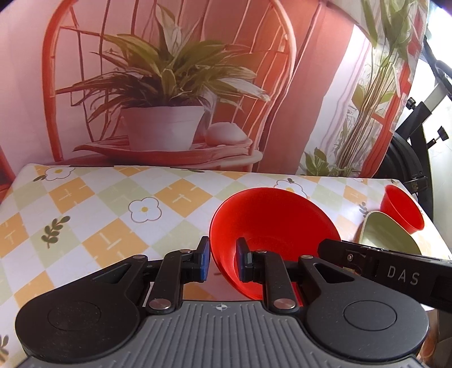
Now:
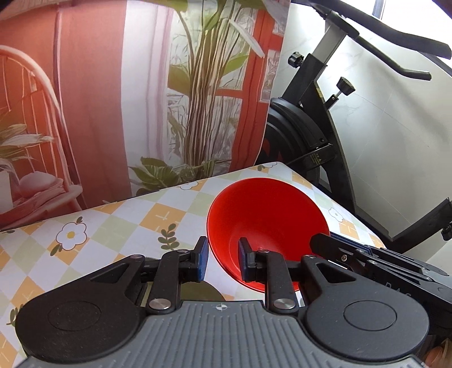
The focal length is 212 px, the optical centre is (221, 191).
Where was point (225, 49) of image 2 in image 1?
[385, 85]
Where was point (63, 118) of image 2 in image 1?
[288, 88]
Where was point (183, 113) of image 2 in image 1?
[352, 123]
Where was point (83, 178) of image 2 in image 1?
[268, 148]
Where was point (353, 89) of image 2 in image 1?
[447, 137]
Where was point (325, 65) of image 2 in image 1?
[431, 113]
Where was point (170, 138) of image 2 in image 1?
[337, 139]
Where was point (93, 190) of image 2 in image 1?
[270, 162]
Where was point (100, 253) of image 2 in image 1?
[323, 211]
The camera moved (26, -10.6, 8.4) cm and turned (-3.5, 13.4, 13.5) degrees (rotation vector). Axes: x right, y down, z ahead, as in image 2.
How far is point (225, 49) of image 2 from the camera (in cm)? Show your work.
Same point in image 1: (385, 85)
Lens distortion: too large to triangulate
Estimated depth ≈ 36.9 cm
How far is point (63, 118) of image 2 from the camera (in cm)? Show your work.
Same point in image 1: (288, 88)
Lens distortion: too large to triangulate
Estimated depth ≈ 27.0 cm
